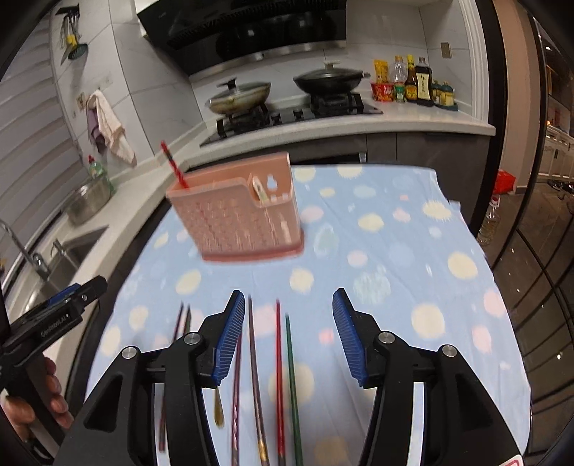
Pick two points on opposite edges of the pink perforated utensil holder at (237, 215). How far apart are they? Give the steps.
Real span ≈ 16.1 cm
Edges: (225, 163), (244, 261)
Apparent span = √((244 - 225)² + (261 - 163)²) = 100 px
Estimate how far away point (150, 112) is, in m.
0.692
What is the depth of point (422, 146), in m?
0.691
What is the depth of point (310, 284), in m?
0.308
